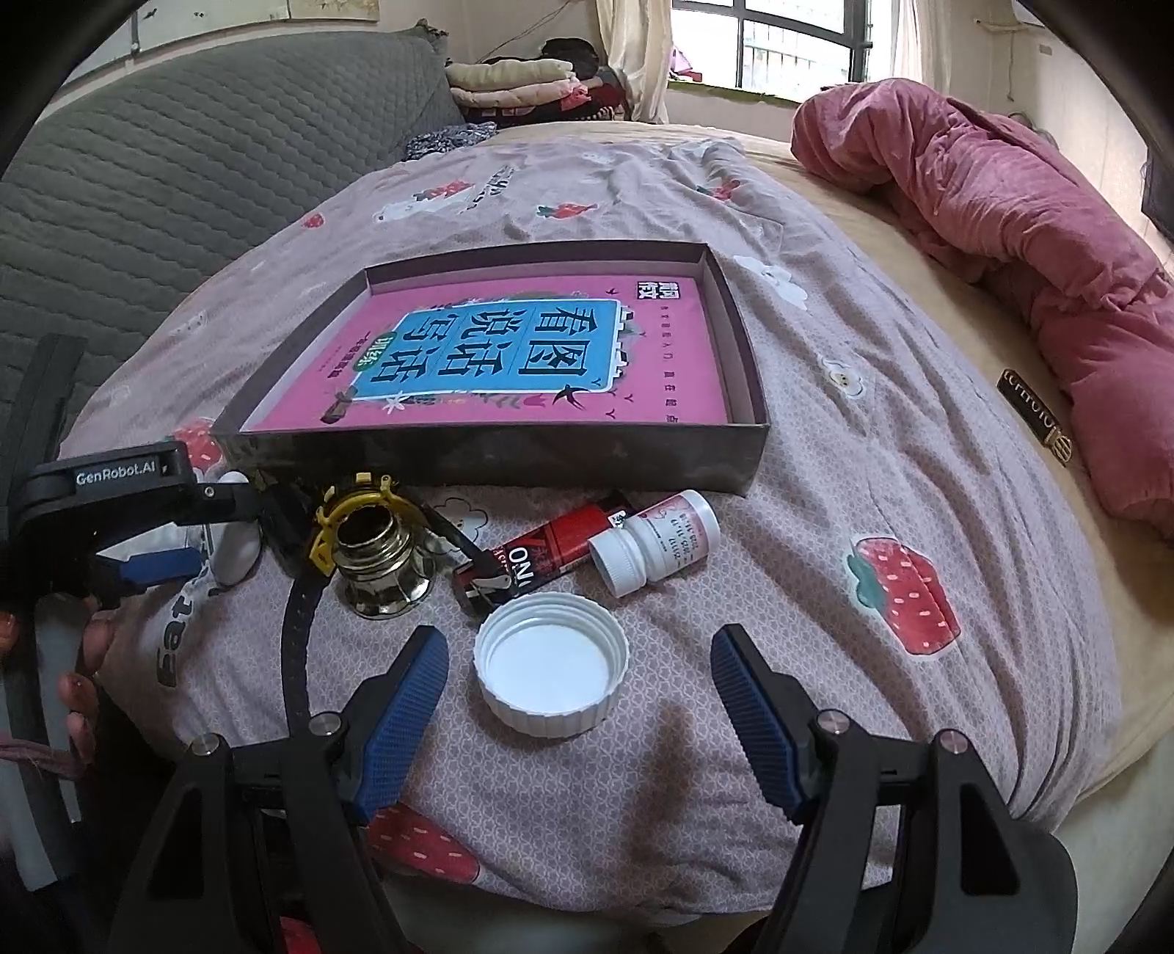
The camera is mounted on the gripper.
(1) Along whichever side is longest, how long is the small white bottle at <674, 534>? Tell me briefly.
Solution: Maybe 4.9 centimetres.
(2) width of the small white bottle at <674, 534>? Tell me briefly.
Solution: Best guess: 2.6 centimetres.
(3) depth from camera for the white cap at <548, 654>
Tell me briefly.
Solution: 15.0 centimetres.
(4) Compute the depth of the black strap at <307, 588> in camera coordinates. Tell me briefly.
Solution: It's about 17.5 centimetres away.
